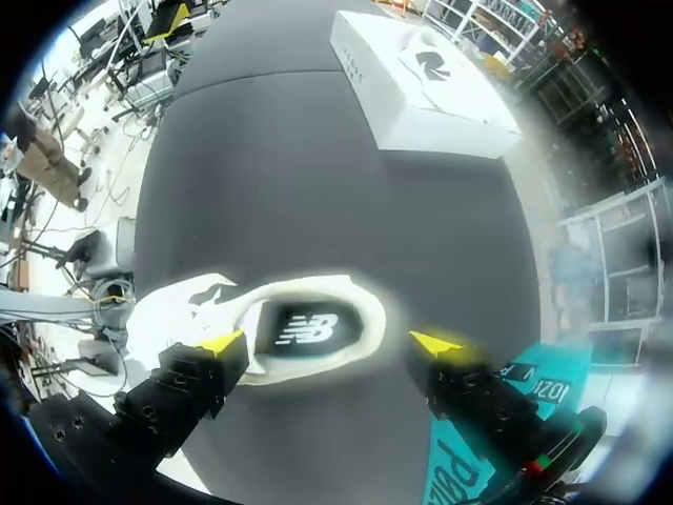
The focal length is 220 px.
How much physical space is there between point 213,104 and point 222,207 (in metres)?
0.216

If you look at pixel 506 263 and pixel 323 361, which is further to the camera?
pixel 506 263

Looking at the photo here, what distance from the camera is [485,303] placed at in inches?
11.02

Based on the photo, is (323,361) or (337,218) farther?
(337,218)

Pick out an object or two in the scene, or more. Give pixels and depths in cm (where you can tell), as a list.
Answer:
- teal box (473,463)
- dark insole (308,329)
- white shoebox (420,88): 34.6 cm

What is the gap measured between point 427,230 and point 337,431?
300 mm

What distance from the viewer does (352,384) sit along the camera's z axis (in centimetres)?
23.9

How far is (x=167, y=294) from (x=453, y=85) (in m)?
0.566

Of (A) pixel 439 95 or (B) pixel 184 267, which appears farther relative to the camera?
(A) pixel 439 95

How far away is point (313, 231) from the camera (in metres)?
0.266

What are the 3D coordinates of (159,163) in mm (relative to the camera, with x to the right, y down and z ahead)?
(-274, -147, 256)

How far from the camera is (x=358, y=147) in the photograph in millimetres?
295

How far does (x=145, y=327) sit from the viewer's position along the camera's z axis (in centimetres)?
16.4

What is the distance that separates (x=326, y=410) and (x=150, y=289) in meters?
0.279

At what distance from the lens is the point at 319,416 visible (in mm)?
226

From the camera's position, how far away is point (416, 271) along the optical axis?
273 millimetres

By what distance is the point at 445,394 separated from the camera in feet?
0.209

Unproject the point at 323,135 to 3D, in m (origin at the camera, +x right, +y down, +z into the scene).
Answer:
(-0.009, -0.175, 0.293)
